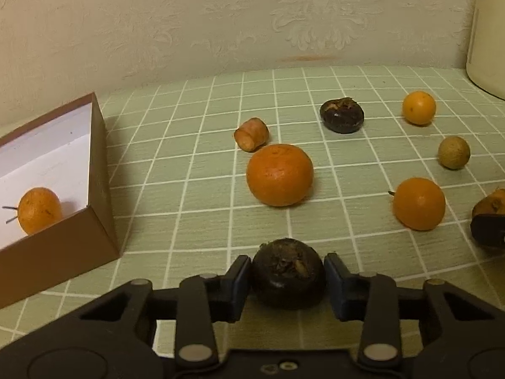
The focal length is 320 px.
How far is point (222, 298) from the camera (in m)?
0.105
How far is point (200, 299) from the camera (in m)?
0.086
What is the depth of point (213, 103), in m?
0.333
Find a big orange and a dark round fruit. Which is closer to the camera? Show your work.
Big orange: pixel (280, 174), depth ≈ 19.1 cm
Dark round fruit: pixel (289, 272), depth ≈ 14.0 cm
Compare the depths: 14.0 < 19.1
Closer to the camera: dark round fruit
